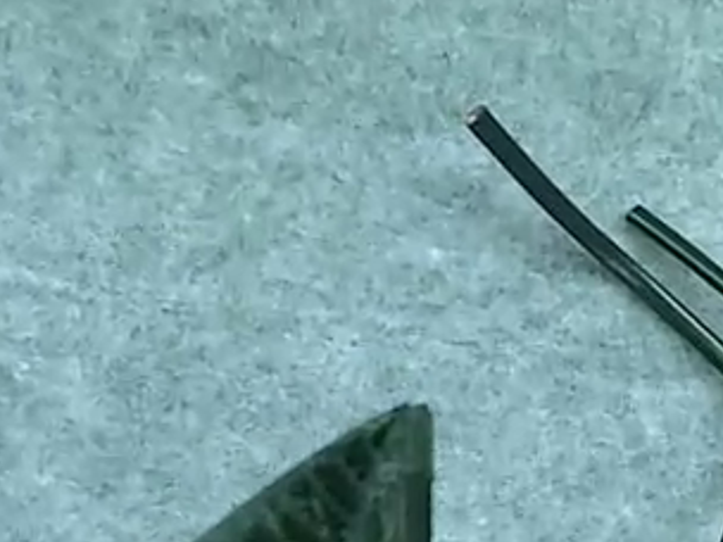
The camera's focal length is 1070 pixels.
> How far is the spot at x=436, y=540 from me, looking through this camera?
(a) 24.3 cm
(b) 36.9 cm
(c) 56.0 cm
(a) 24.3 cm
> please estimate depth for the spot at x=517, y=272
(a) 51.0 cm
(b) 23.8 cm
(b) 23.8 cm
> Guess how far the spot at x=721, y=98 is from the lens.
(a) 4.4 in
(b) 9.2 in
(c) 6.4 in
(b) 9.2 in
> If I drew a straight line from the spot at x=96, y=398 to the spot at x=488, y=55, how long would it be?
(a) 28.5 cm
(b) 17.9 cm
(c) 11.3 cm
(c) 11.3 cm
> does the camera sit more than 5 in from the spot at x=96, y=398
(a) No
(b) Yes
(b) Yes
